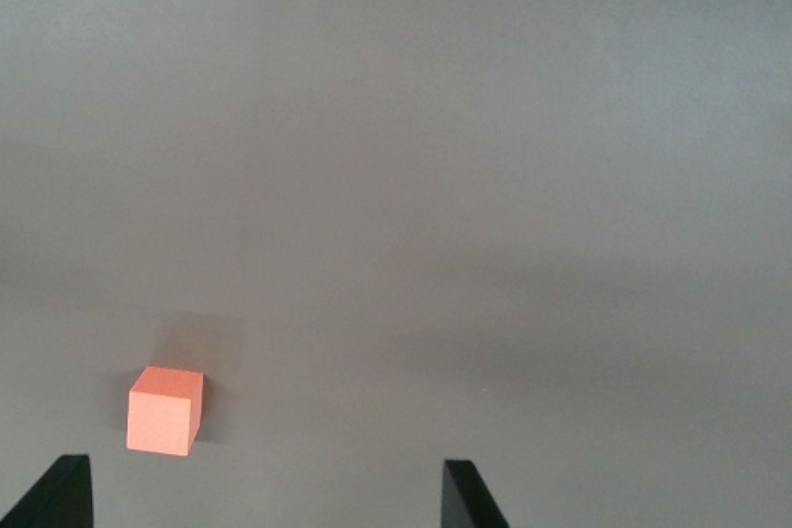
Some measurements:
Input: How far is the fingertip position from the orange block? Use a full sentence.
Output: Measured from the fingertips, the orange block is 43.3 centimeters away.
